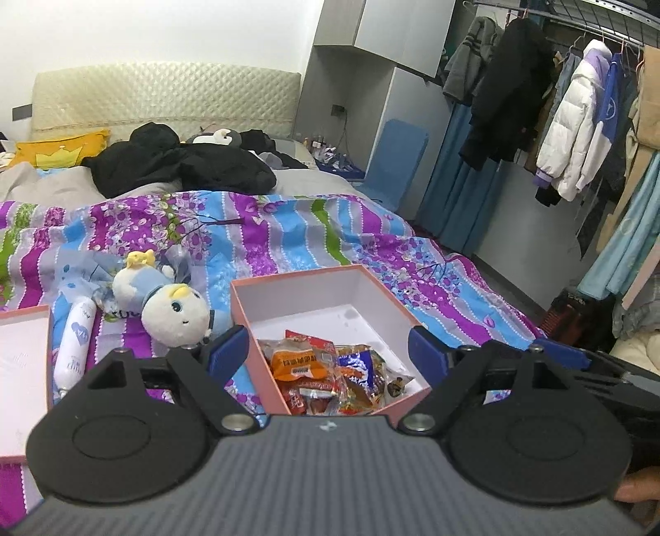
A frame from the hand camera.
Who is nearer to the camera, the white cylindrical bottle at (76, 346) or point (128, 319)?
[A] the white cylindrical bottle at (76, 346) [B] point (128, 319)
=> A
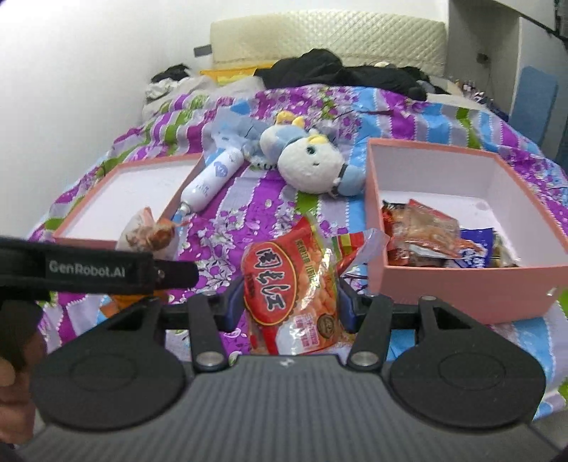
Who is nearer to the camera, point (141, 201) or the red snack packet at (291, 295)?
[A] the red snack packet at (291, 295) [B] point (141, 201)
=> A
